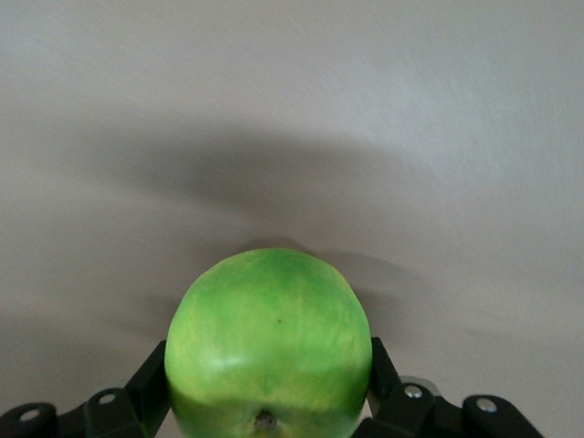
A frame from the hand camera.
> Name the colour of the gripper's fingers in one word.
Black
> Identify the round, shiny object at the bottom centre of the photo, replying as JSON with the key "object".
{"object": "apple"}
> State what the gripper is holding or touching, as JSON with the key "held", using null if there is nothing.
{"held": "apple"}
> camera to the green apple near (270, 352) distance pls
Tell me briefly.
About 4.2 inches.
